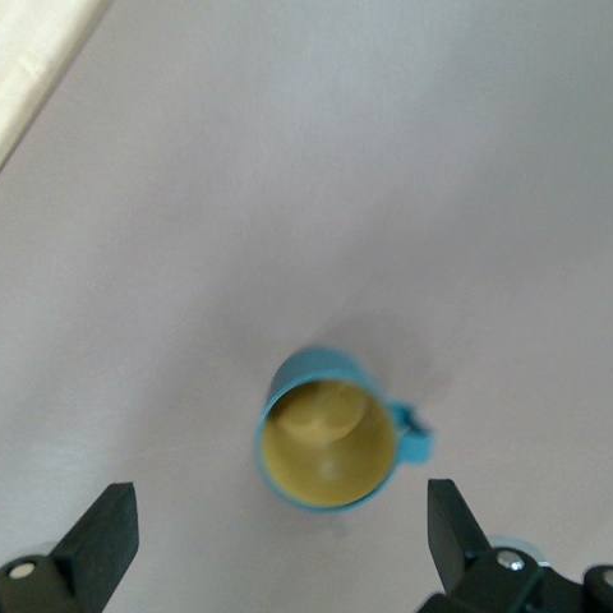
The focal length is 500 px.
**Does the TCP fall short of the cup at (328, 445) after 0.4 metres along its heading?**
Nope

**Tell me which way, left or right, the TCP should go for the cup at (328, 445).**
Right

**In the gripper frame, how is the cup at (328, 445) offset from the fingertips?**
0.023 metres right; 0.061 metres down; 0.186 metres forward

